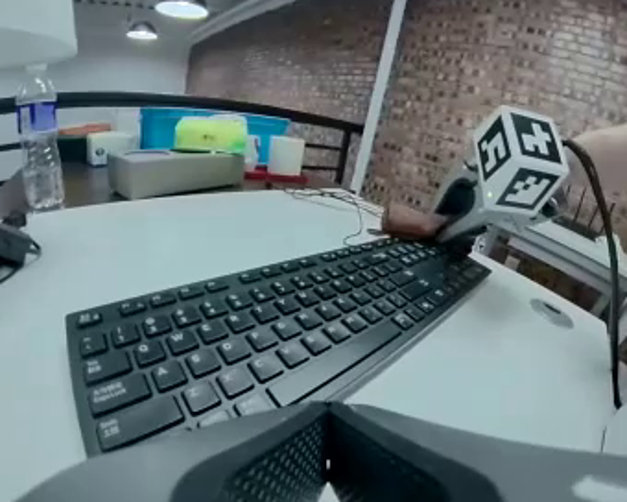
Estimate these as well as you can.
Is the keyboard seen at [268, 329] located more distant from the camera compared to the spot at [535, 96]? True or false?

False.

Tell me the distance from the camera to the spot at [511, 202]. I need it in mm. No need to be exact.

241 mm.

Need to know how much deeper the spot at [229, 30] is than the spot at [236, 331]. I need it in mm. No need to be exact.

3685 mm.

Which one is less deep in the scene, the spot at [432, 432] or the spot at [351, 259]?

The spot at [432, 432].

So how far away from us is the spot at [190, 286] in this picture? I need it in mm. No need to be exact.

192 mm.

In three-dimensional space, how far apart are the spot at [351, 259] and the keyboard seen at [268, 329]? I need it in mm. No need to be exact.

136 mm.

